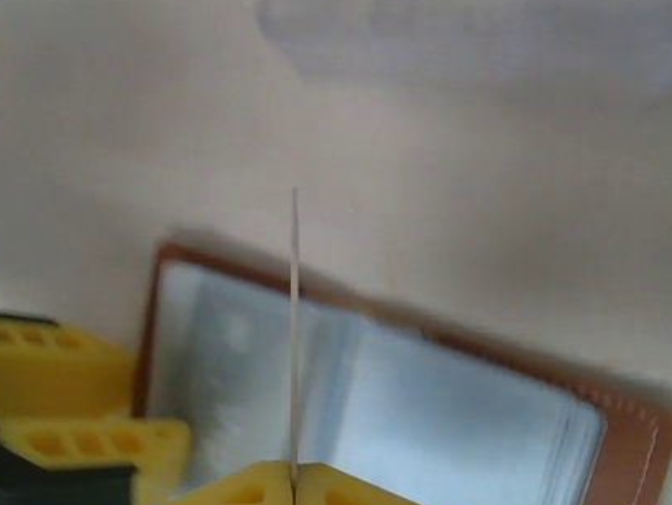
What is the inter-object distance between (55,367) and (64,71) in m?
0.123

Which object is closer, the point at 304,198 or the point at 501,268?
the point at 501,268

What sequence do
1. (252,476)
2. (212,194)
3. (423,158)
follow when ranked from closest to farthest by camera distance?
(252,476) → (423,158) → (212,194)

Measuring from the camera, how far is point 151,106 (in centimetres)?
22.9

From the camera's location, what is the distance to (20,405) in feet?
0.637

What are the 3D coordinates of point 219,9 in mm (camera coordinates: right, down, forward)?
(-39, -81, 214)

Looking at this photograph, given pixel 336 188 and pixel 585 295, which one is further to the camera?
pixel 336 188

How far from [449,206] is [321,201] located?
4.0cm

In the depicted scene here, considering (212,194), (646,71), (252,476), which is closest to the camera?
(252,476)

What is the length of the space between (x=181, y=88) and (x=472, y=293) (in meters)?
0.123

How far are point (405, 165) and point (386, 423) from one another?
0.072 metres

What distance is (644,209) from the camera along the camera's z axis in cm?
15.3

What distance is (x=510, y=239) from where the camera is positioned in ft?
0.550

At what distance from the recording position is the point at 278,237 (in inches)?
7.96

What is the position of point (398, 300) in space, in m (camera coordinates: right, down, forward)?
(0.017, 0.013, 0.182)

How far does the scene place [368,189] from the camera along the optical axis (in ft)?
0.614

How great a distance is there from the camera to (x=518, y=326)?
0.167 meters

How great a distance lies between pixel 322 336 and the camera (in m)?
0.193

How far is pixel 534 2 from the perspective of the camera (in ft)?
0.540

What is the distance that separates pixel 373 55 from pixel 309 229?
5.4 cm

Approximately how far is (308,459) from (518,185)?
9.9 cm

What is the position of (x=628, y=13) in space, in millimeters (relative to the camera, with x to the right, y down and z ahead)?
(67, -55, 154)

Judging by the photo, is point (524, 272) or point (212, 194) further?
point (212, 194)
